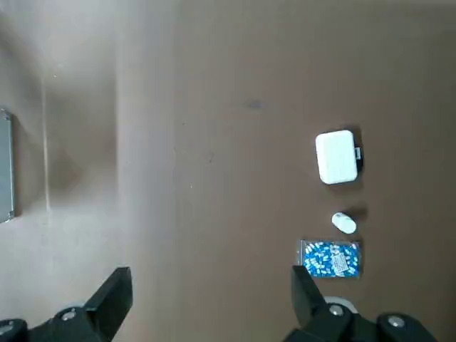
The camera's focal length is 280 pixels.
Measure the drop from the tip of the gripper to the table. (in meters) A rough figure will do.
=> 0.47 meters
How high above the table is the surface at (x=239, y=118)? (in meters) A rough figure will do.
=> 0.00 meters
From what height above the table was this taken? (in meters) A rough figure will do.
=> 0.62 meters
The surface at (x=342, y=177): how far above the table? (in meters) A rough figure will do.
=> 0.03 meters
